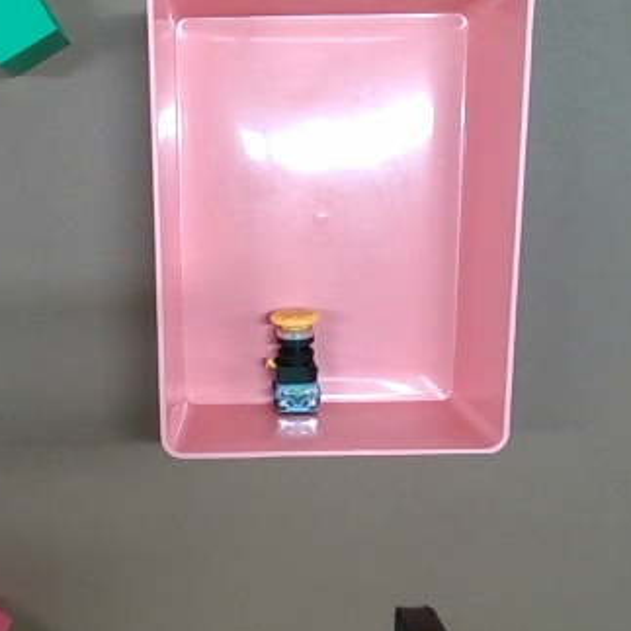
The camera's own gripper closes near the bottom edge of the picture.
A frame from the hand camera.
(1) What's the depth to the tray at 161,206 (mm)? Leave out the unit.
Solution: 506
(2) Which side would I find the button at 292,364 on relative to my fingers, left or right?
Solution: right
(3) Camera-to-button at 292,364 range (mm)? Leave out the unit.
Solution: 585
